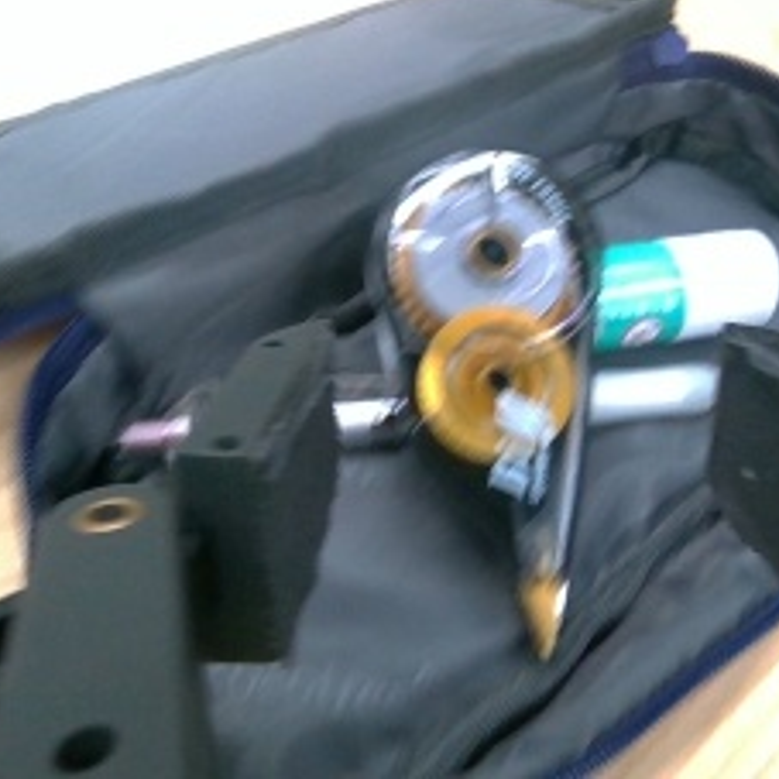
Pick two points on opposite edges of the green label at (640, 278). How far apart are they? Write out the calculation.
Actual size: about 2.5 cm
Edge pixels: (640, 241), (640, 344)
Apparent size = 344 - 241 = 103 px
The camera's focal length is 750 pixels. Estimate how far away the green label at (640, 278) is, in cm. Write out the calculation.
Depth = focal length * actual size / apparent size = 750 * 2.5 / 103 = 18.2 cm
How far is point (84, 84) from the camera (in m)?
0.238
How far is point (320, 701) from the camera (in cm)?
12.9
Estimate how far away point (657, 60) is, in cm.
21.0
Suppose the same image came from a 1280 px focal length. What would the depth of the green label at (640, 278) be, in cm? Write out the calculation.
Depth = focal length * actual size / apparent size = 1280 * 2.5 / 103 = 31.1 cm
